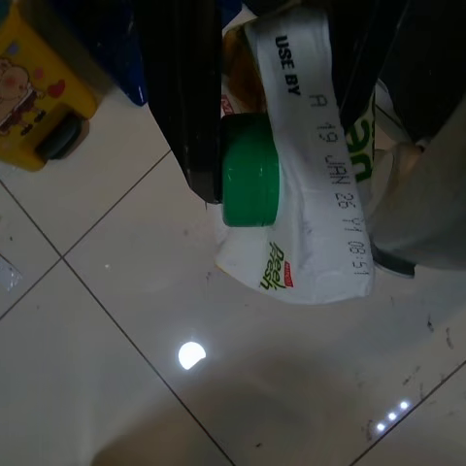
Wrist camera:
### Looking at this picture, how long is the green cap located at (250, 174)?
Maybe 0.025 m.

### How much is the width of the green cap located at (250, 174)?
Somewhere near 0.012 m.

